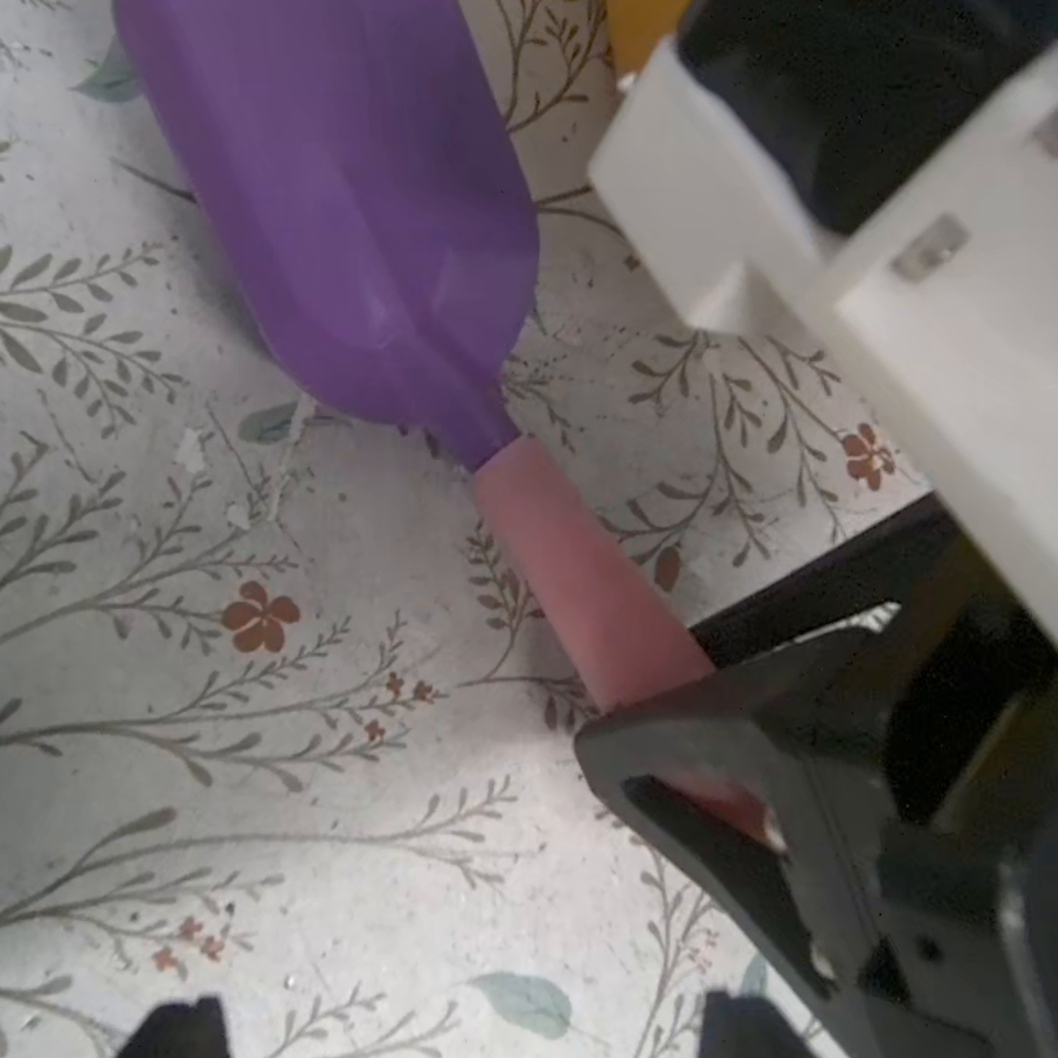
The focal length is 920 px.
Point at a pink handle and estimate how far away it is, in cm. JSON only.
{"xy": [630, 648], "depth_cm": 18.0}
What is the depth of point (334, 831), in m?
0.18
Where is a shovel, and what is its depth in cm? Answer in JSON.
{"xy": [301, 49], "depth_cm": 17.7}
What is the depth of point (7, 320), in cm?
17.1
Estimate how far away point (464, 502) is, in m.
0.20
